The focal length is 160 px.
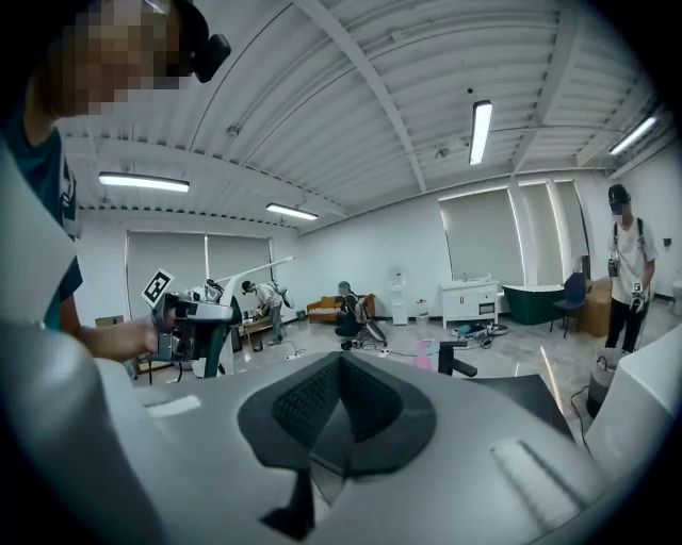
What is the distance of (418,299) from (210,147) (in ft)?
14.03

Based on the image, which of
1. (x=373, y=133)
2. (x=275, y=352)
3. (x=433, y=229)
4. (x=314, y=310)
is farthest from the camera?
(x=314, y=310)

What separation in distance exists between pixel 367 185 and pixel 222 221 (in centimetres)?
333.4

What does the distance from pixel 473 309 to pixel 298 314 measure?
4249 mm

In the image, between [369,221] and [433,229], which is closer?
[433,229]

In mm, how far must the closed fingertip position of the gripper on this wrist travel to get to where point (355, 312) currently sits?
2734

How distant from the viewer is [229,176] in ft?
5.54

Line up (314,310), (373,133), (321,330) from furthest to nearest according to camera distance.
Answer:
(314,310)
(321,330)
(373,133)

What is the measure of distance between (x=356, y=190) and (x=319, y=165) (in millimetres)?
1108

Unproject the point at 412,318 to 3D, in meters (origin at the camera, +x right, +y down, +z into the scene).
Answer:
(1.632, 1.014, 3.355)

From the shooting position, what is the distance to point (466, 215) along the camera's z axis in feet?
8.78

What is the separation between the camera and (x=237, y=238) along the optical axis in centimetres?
361.2

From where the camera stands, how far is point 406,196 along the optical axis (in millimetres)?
3072

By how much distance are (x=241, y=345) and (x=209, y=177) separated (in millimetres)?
3007

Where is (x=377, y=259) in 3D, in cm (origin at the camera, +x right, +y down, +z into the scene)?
(88.6, -33.8, 370.4)

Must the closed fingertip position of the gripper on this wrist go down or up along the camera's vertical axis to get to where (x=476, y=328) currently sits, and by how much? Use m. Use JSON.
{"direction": "down", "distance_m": 0.807}

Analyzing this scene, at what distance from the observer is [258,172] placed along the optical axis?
6.531ft

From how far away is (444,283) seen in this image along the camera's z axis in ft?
9.72

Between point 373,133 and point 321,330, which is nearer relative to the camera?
point 373,133

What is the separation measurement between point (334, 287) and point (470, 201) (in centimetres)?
383.1

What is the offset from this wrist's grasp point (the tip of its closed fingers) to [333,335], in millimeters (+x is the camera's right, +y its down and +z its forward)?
(-135, 1226, 3069)

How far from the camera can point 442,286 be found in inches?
101.87

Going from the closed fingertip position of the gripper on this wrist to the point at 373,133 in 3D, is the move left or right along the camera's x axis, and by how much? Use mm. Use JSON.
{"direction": "right", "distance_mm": 414}

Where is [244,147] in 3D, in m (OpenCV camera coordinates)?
(-1.133, -1.503, 1.457)

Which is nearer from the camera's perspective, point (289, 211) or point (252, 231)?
point (289, 211)

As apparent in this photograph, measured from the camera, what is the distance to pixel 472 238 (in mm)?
2648

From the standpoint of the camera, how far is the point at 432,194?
2.97 meters
